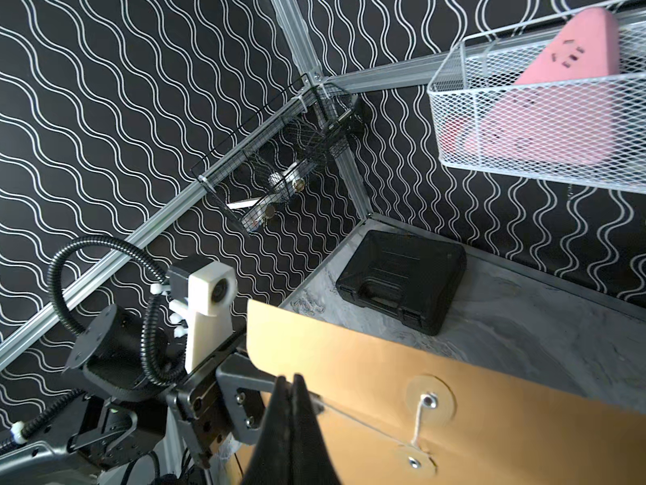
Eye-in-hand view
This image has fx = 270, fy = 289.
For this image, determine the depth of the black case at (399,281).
60.9 cm
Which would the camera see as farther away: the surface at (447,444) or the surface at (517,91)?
The surface at (517,91)
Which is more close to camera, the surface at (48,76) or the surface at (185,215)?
The surface at (48,76)
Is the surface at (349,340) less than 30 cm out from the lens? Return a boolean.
True
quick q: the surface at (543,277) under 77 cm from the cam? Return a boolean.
True
